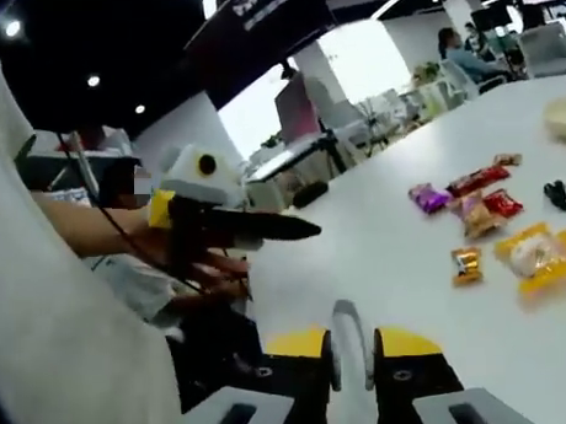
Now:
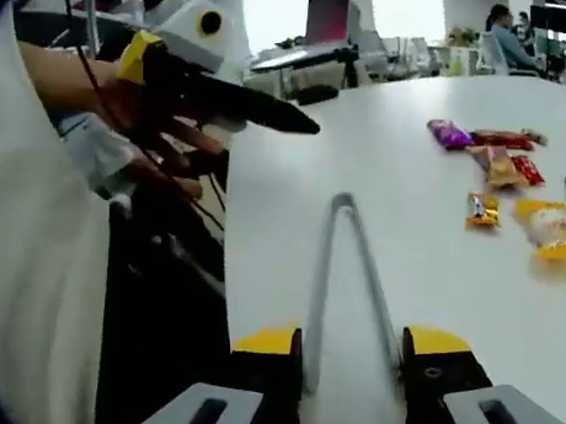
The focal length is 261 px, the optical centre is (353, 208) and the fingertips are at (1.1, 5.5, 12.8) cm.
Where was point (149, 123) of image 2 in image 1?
[181, 258]
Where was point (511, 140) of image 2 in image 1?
[484, 178]
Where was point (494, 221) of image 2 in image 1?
[476, 274]
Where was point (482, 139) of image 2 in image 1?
[458, 191]
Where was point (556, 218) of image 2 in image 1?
[532, 246]
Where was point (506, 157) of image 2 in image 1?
[479, 203]
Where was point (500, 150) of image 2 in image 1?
[474, 197]
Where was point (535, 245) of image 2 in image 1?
[521, 276]
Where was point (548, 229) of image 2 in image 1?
[526, 261]
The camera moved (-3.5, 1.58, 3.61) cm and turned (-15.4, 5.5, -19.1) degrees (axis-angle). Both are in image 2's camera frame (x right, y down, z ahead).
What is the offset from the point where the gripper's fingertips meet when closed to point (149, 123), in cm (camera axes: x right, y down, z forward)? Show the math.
Match in image 1: (181, 258)
Lens distortion: too large to triangulate
Depth ≈ 17.4 cm
Right of the camera ≈ -18.5 cm
Down from the camera ≈ -7.7 cm
From the fingertips = (right, down, depth) - fingertips = (-18.5, -7.7, 17.4) - (1.1, 5.5, 12.8) = (-19.6, -13.2, 4.6) cm
If I closed now, would that point be between the fingertips? no
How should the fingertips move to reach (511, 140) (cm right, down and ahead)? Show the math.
Match in image 1: (484, 178)
Lens distortion: too large to triangulate
Depth ≈ 27.0 cm
Right of the camera ≈ 19.4 cm
Down from the camera ≈ -8.3 cm
From the fingertips = (right, down, depth) - fingertips = (19.4, -8.3, 27.0) - (1.1, 5.5, 12.8) = (18.3, -13.8, 14.2) cm
If I closed now, would that point be between the fingertips? no
